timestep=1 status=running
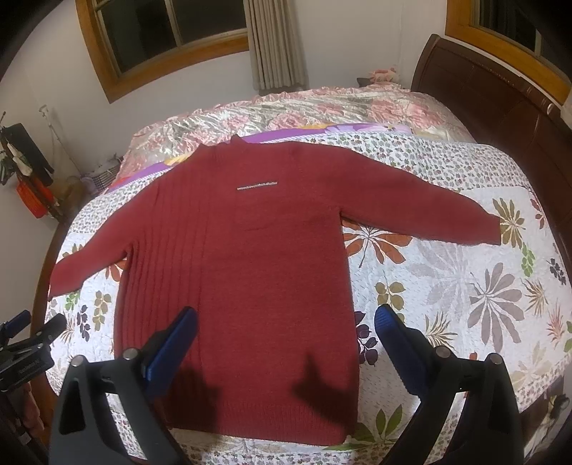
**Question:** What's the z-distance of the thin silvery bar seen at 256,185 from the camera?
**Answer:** 426 millimetres

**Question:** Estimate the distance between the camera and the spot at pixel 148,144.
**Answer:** 1042 millimetres

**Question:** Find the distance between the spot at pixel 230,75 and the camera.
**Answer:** 1356 millimetres

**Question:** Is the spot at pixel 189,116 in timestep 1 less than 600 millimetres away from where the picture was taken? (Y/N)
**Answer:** N

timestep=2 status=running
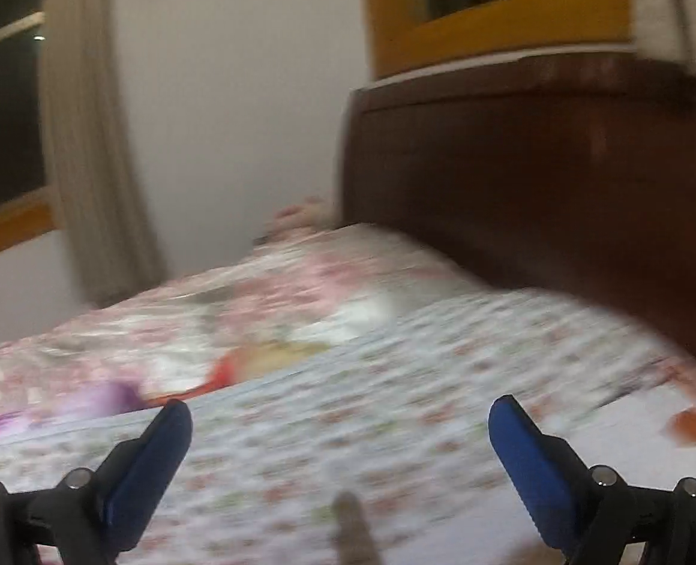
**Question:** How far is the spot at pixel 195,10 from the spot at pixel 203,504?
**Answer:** 1831 millimetres

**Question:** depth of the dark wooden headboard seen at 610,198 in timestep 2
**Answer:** 506 millimetres

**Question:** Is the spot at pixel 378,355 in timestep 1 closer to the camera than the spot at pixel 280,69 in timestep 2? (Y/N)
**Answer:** Y

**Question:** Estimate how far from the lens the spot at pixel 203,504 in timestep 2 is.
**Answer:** 168 millimetres

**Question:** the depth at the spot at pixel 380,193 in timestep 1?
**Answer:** 382 millimetres

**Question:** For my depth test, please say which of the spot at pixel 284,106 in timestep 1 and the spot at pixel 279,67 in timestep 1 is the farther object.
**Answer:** The spot at pixel 279,67 in timestep 1

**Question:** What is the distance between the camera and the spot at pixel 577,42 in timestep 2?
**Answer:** 528 millimetres

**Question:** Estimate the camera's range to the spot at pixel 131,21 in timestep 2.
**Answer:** 1114 millimetres

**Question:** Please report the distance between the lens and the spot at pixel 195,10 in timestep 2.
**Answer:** 1224 millimetres

